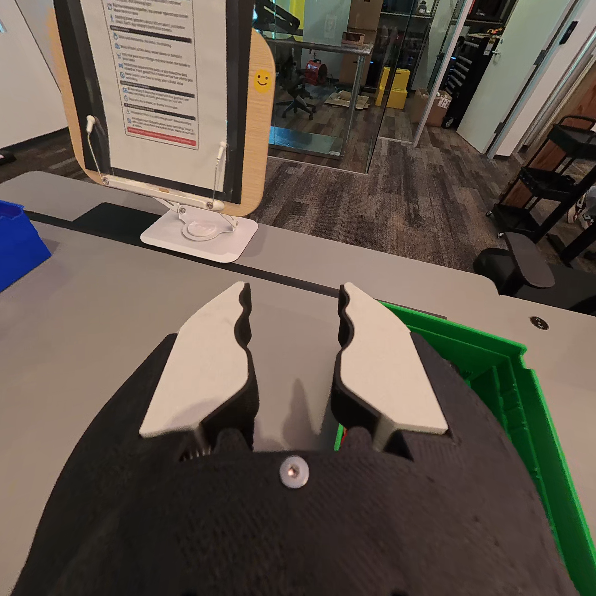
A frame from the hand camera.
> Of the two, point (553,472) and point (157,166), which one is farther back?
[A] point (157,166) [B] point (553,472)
A
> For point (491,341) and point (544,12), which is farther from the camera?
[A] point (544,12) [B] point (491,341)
A
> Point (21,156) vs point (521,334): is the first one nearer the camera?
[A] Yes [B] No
B
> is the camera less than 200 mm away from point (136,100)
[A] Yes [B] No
B
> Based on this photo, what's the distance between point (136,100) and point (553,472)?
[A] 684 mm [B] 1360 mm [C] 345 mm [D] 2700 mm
A
